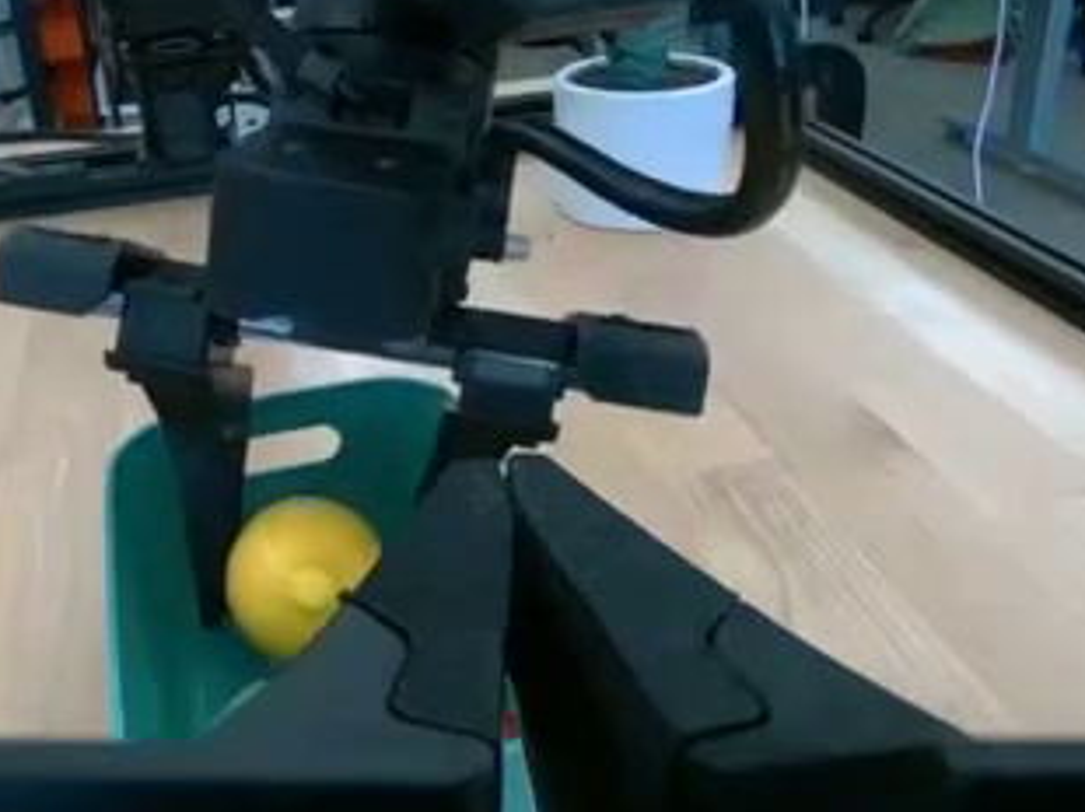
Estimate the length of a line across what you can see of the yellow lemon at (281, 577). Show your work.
Actual size ≈ 4.2 cm
Endpoints: (239, 627), (344, 505)
Size in the image = sqrt((344 - 239)^2 + (627 - 505)^2) = 161 px
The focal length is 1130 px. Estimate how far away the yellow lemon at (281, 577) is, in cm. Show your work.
Depth = focal length * actual size / size in the image = 1130 * 4.2 / 161 = 29.5 cm
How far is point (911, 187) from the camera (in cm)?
55.6
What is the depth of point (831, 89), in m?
0.70
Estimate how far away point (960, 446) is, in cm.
37.9
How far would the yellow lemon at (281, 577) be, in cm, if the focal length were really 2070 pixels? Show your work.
Depth = focal length * actual size / size in the image = 2070 * 4.2 / 161 = 54.0 cm
